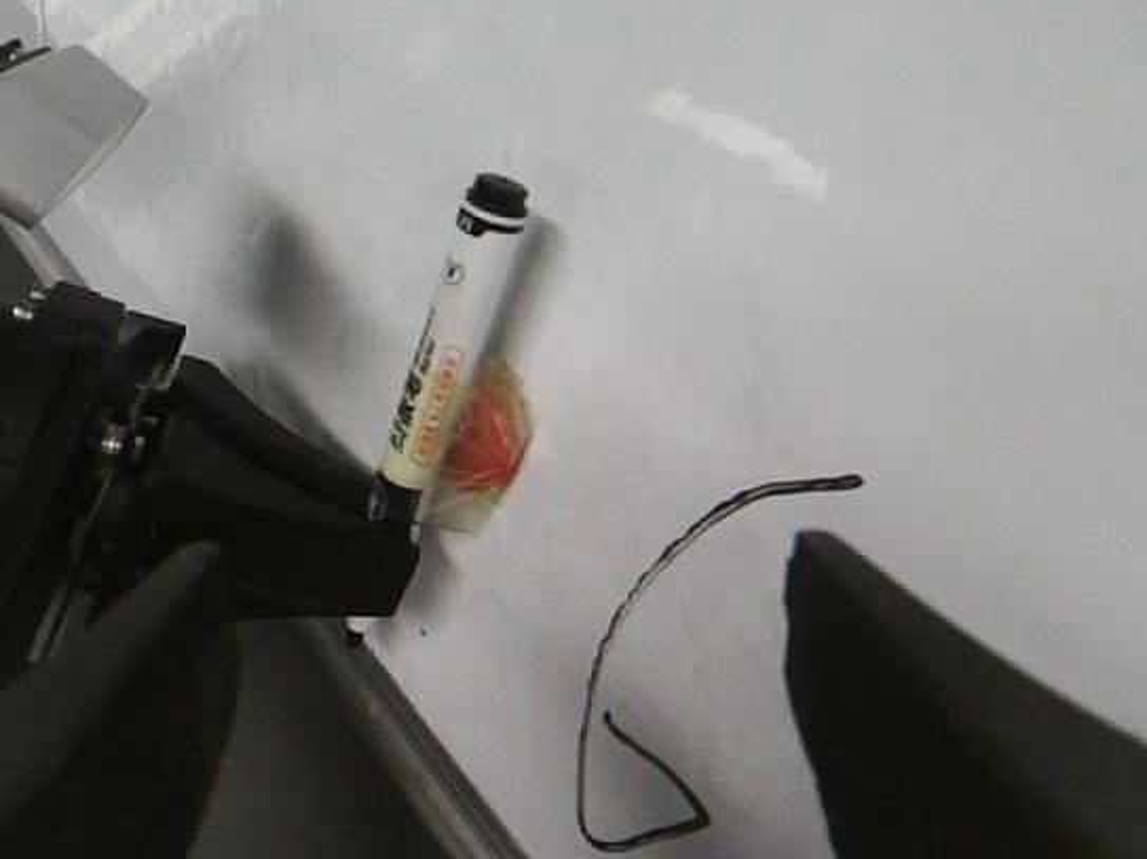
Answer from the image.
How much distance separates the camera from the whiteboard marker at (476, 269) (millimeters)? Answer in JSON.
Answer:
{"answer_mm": 235}
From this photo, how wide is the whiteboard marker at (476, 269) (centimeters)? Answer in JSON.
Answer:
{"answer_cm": 1.5}
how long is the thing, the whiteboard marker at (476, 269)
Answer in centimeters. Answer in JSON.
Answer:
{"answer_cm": 9.0}
